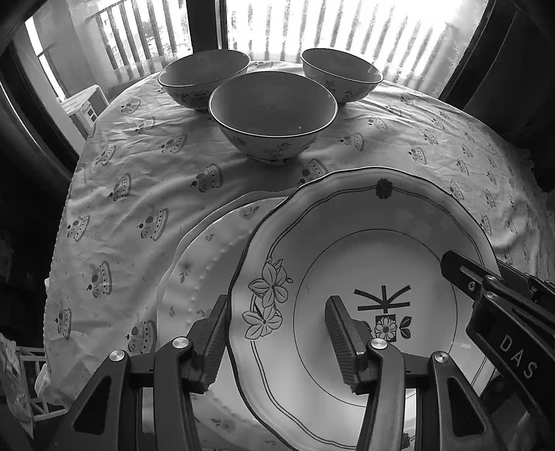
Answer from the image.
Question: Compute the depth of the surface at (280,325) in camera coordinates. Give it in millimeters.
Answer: 106 mm

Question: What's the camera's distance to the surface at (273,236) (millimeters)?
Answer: 113 mm

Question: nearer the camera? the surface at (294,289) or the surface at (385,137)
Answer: The surface at (294,289)

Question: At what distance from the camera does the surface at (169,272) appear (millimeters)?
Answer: 157 mm

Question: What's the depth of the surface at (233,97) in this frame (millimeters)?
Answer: 217 mm

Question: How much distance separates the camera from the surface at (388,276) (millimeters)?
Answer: 126 mm

